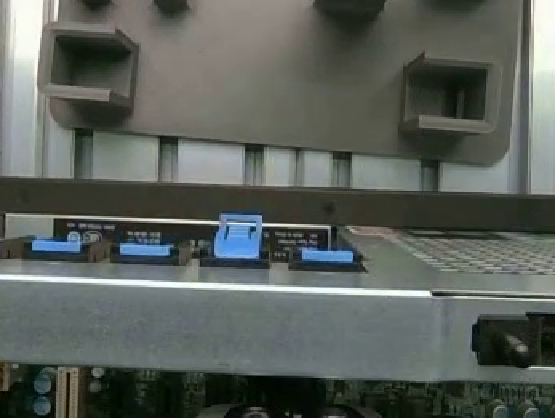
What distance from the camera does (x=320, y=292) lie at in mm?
121

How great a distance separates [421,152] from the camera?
28.8cm

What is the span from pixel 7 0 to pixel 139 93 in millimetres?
79

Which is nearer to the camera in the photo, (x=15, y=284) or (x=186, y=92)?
(x=15, y=284)

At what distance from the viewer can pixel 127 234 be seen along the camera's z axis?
27.2cm

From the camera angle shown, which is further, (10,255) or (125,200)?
(125,200)

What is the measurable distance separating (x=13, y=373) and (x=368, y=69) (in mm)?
201

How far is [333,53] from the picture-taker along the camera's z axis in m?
0.285

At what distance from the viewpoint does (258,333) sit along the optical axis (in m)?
0.121

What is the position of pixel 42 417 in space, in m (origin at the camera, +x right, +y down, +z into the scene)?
(-0.101, 0.089, 0.272)

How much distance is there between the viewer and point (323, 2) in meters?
0.278

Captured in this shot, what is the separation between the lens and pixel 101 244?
0.152 meters

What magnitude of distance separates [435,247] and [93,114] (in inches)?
6.44

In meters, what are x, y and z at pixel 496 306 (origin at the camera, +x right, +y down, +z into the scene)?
(0.041, 0.018, 0.122)

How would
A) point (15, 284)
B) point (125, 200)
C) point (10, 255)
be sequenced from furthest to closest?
point (125, 200), point (10, 255), point (15, 284)

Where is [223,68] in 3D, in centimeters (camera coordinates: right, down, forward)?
(-2.5, -6.5, 28.4)

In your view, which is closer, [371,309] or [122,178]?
[371,309]

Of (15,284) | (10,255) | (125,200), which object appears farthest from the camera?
(125,200)

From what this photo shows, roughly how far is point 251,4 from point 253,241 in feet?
0.539

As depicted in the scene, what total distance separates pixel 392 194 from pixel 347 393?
3.40 inches

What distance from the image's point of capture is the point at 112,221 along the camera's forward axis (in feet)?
0.892

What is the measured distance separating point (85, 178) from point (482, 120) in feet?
0.576

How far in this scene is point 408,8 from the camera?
284 mm
